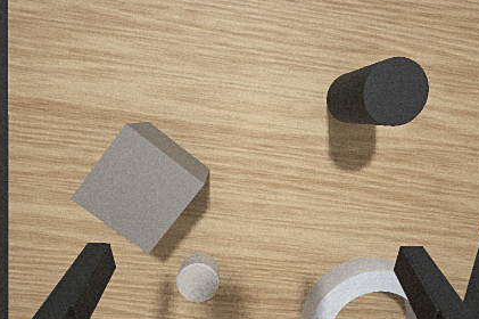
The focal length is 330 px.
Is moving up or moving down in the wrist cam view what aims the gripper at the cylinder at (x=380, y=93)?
up
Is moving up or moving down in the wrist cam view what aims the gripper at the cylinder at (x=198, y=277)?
down
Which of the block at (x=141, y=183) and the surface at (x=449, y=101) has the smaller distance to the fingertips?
the block at (x=141, y=183)
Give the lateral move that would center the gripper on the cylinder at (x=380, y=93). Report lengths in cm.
6.9 centimeters right
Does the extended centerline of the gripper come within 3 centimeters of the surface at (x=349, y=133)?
no
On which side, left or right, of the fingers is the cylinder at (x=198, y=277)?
left
